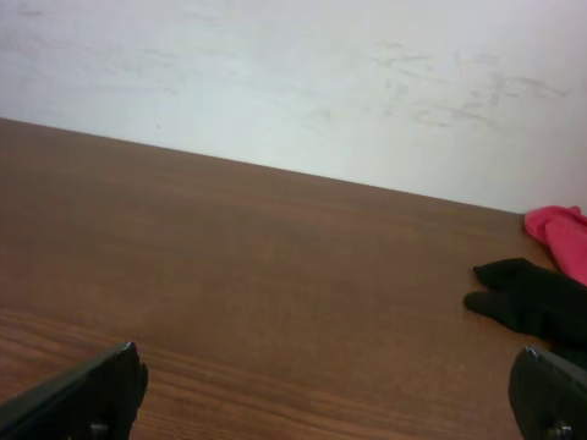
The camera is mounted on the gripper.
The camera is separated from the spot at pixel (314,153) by 62 cm.
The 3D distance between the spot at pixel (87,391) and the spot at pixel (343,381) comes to 25 cm.
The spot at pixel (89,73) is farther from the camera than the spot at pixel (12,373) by 35 cm.
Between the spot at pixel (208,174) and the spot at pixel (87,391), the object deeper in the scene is the spot at pixel (208,174).
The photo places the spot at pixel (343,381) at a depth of 30 cm.
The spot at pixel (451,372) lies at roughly 31 cm from the camera.
